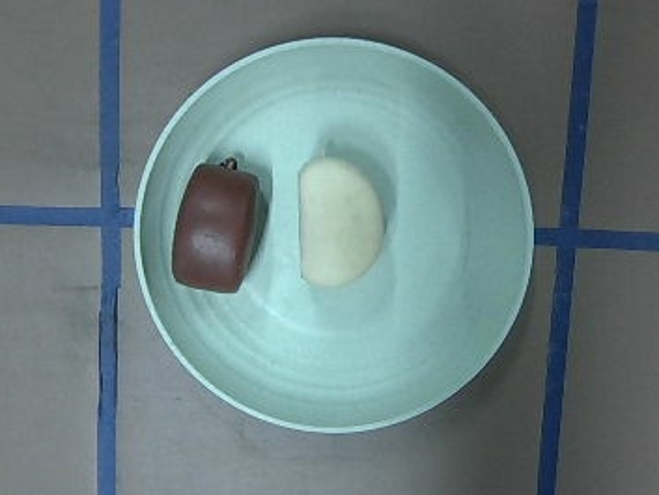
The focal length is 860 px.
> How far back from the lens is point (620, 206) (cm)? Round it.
45 centimetres.
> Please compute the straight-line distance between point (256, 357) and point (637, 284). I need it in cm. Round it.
21 centimetres.
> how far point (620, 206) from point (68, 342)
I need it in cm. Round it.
30 centimetres.
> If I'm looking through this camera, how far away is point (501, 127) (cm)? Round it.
42 centimetres.
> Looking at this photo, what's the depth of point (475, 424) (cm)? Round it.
47 centimetres.
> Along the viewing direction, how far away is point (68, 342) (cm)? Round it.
47 centimetres.
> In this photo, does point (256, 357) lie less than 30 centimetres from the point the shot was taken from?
No.
